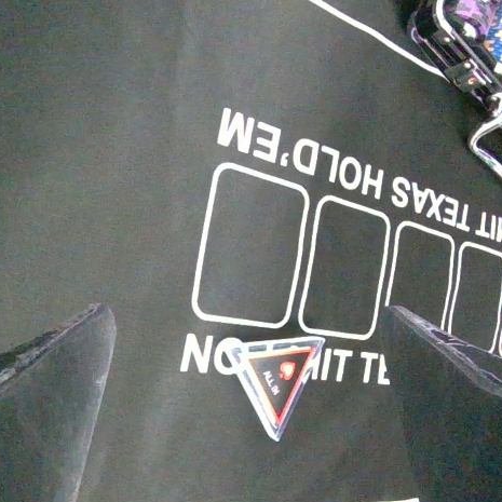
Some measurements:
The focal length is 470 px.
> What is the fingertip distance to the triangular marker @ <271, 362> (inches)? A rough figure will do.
~6 inches
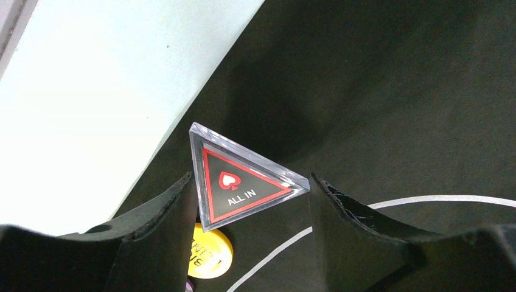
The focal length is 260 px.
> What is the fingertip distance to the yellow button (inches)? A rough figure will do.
~3 inches
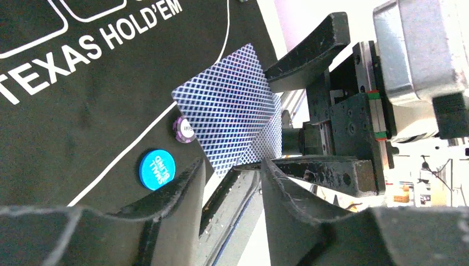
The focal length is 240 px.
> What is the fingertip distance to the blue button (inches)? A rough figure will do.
~7 inches
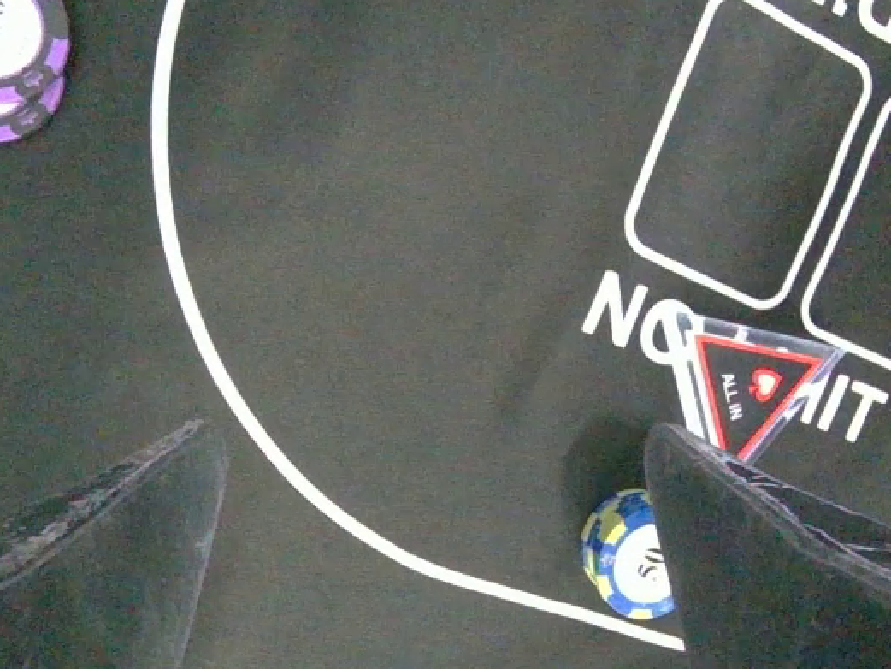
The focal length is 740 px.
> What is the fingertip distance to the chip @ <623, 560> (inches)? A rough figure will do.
~5 inches
